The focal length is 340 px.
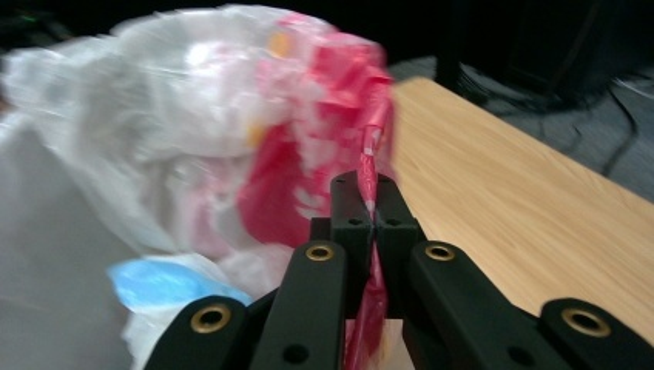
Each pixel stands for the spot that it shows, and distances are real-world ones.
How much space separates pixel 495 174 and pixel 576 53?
1.11m

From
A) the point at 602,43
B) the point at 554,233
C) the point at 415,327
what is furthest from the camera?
the point at 602,43

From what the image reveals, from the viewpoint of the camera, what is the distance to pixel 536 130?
1.44 meters

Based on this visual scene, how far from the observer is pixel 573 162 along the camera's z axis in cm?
49.5

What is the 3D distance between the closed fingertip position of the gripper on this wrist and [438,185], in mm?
419

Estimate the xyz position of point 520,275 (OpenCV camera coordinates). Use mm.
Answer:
(224, 105, 385)

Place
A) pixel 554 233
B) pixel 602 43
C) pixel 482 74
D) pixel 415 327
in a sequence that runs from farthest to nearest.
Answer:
pixel 482 74
pixel 602 43
pixel 554 233
pixel 415 327

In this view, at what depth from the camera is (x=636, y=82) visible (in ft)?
5.16

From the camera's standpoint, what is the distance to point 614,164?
4.091 ft

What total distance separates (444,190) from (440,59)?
1.24 m

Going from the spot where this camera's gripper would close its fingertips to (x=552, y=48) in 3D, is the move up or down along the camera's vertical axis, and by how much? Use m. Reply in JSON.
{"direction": "up", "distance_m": 0.528}

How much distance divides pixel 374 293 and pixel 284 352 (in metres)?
0.04

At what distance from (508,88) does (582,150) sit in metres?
0.40

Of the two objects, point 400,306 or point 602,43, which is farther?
point 602,43

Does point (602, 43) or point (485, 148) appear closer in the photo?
point (485, 148)

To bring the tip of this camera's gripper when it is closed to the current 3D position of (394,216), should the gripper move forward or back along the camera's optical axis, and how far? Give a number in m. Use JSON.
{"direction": "back", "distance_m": 0.031}

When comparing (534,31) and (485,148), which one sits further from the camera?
(534,31)

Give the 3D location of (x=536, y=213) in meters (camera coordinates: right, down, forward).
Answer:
(0.278, 0.038, 0.442)

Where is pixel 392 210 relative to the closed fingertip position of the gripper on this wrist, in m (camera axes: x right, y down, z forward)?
(0.008, 0.000, -0.028)

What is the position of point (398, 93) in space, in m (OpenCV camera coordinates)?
(0.150, -0.190, 0.696)

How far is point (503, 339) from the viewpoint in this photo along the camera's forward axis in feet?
0.16

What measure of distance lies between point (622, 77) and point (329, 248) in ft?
6.84

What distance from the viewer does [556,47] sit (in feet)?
4.14

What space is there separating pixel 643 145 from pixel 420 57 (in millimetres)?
985

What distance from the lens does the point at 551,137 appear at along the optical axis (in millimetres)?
1396

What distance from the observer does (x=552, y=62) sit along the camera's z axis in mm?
1298

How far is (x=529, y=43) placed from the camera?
1318 mm
